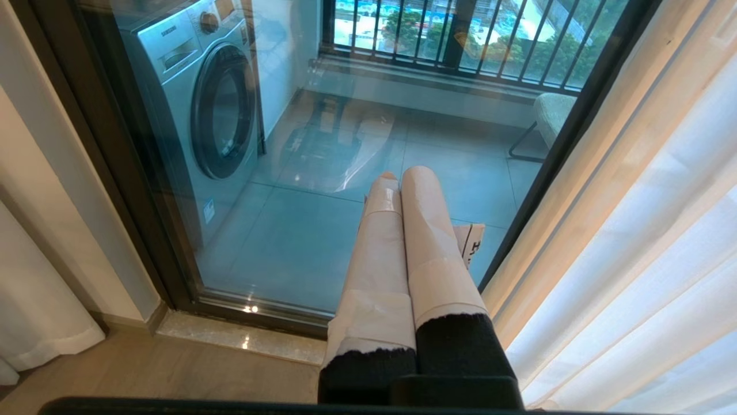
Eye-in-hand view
What distance is the spot at <215, 320> from the camera at, in m?
about 1.29 m
If you stretched a string from the spot at <215, 320> straight to the spot at <481, 18>, how long would it be, in m?
about 1.22 m
What's the depth of the spot at <109, 235> in this frame, in m?
about 0.96 m
Find the depth of the spot at <238, 323>. Use m.
about 1.29 m
Estimate the camera's range to the spot at <173, 325>. Use m.
about 1.25 m
